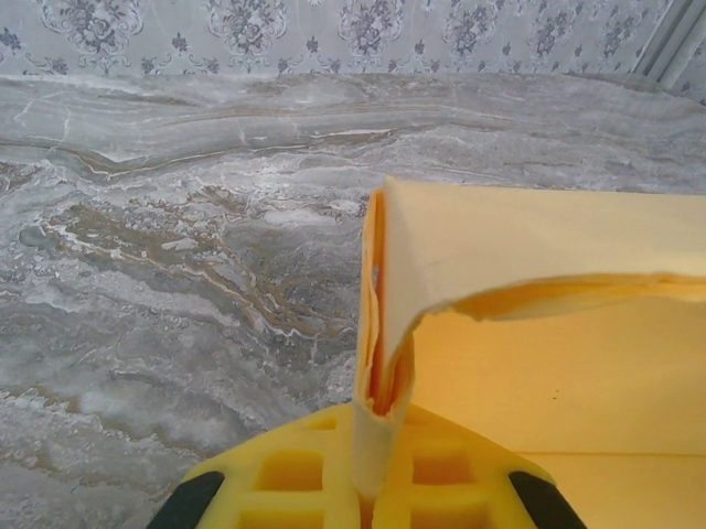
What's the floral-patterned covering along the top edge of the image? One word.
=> Wallpaper
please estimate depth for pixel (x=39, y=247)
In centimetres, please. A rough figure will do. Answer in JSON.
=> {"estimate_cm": 20}
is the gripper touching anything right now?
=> Yes, its fingers are pinching the edge of a folded yellow-orange item that looks like paper.
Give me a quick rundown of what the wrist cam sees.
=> Yellow gripper fingers at the bottom are pinching the edge of a folded yellow-orange item that looks like paper or card, which extends off to the right. Below it is a grey and brown marble-patterned surface. Patterned wallpaper in white and grey-blue runs along the top.
